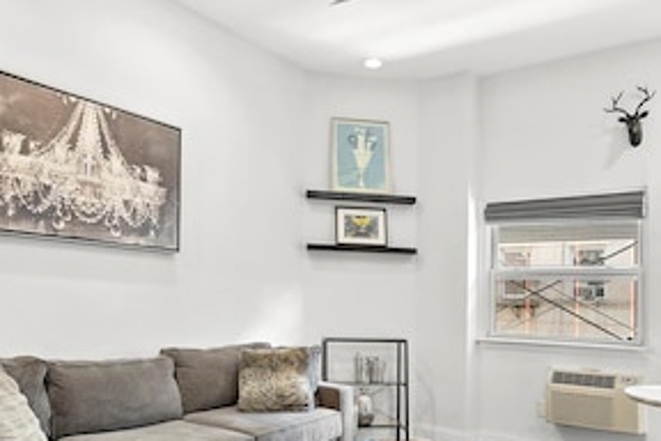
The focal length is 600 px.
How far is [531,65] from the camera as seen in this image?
4862 mm

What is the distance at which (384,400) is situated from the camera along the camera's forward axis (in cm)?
480

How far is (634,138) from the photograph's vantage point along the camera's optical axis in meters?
4.23

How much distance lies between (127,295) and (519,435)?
3064 mm

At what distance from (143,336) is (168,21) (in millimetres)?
1960

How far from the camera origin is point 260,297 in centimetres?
448

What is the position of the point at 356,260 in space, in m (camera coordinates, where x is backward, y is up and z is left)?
(-5.01, -0.36, -0.23)

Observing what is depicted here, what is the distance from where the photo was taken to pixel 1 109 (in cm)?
312

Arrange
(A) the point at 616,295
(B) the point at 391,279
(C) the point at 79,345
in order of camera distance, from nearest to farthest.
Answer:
(C) the point at 79,345 < (A) the point at 616,295 < (B) the point at 391,279

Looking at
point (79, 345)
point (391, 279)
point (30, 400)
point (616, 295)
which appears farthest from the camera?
point (391, 279)

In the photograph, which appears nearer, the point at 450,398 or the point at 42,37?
the point at 42,37

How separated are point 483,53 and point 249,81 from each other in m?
1.75

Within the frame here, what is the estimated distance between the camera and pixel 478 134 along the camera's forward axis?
16.5ft

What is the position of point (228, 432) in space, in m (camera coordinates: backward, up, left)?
(-2.97, -1.10, 0.52)

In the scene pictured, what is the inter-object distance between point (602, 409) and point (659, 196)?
1.52 meters

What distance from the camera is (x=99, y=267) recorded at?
137 inches

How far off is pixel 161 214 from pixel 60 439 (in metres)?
1.46

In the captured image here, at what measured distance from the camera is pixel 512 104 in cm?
491

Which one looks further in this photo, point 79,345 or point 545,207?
point 545,207

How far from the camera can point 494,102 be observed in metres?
5.01

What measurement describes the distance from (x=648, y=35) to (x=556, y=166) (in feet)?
3.35

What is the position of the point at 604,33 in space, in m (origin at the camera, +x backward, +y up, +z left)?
(-4.29, 1.24, -1.89)

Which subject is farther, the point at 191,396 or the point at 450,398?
the point at 450,398
